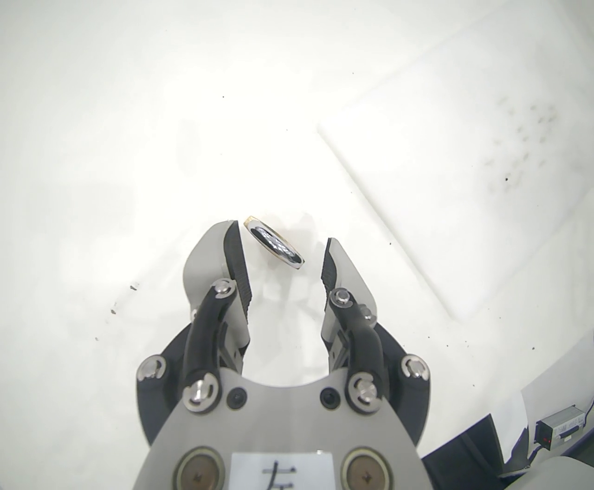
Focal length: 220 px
How far does the bench at pixel (139,115) lie from the point of view of this shot?
(1) 155mm
(2) 72mm
Answer: 1
Camera-to-point (292,23) range?
(1) 1671mm
(2) 162mm
(3) 352mm
(4) 767mm
Answer: 2
How much distance separates the camera from point (435,31)?
(1) 172mm
(2) 74mm
(3) 112mm
Answer: 1
